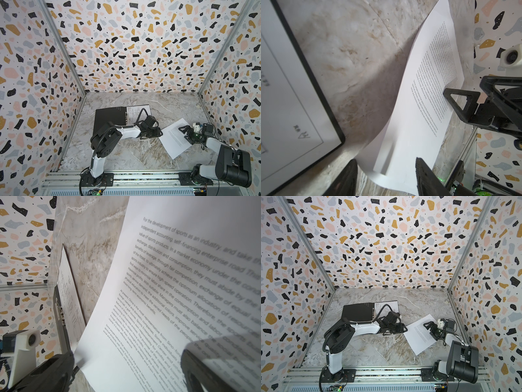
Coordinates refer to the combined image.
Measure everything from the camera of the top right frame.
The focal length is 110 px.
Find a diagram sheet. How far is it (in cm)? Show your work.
Position in the image: (275, 101)
Edges: (288, 25), (288, 183)
Size in pixels = 183 - 25 = 158 px
True size ≈ 10.4 cm
Depth = focal length × true size / size in pixels = 110 × 10.4 / 158 = 7.2 cm
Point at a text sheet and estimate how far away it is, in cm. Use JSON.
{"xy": [415, 118], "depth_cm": 17.7}
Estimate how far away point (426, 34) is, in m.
0.18
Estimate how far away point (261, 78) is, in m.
0.07
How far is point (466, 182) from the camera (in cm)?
45.2
